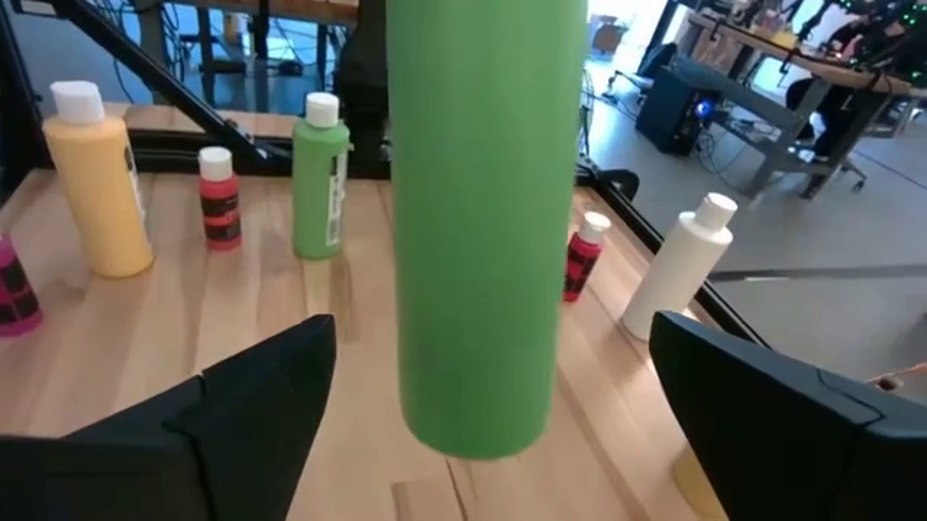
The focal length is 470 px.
How far apart sideways are the gripper tips and the green bottle near x=320, y=130, and in what direction? No need to be exact. Tell me briefly.
13 centimeters to the left, more or less.
Is the white cap near x=78, y=102 leftwards compared to the claw? Write 1 for yes and 0 for no.
1
What forward distance along the gripper's axis separates the fingertips from the white cap near x=78, y=102? No need to be exact. Tell me briefly.
About 25 centimeters along the axis.
What is the Euclidean distance from the gripper fingertips to the small orange-red bottle near x=217, y=174? No need to be exact. Tell me briefly.
About 40 centimeters.
Estimate how far from the lens the green bottle near x=320, y=130 is. No need to be exact. Tell me briefly.
It's roughly 41 centimeters from the lens.
